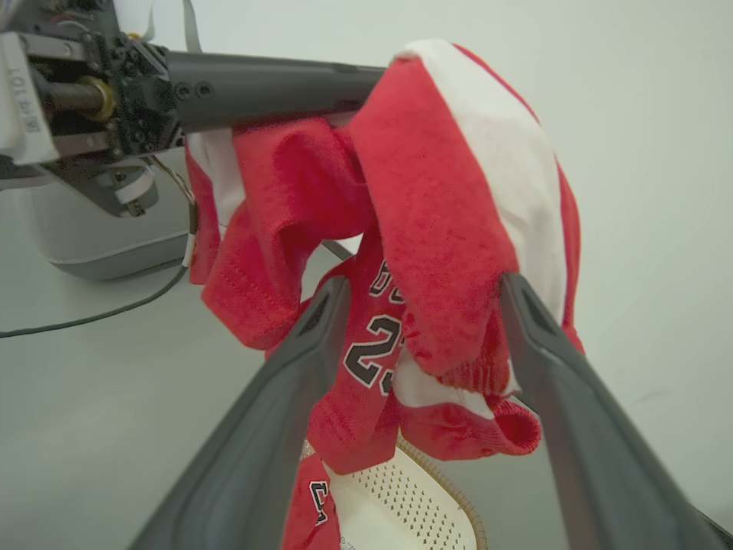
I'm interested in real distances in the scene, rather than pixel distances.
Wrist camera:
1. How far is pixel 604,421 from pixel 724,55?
0.441 m
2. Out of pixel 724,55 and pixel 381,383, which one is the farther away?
Pixel 724,55
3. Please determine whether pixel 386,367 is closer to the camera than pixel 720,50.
Yes
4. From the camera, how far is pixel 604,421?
0.064 m
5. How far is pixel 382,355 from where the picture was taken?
0.140 m
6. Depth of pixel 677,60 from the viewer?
0.319 m
